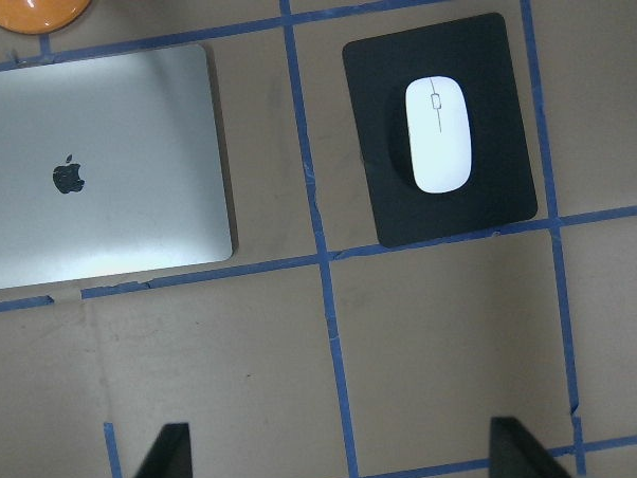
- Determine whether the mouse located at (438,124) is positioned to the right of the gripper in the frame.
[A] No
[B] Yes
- [B]
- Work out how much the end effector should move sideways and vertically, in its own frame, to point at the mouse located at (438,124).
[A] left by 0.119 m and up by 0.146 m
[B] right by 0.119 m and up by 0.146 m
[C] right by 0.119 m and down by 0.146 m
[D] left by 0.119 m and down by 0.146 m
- [B]
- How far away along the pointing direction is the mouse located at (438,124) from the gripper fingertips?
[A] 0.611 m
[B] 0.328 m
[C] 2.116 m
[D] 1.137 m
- [B]
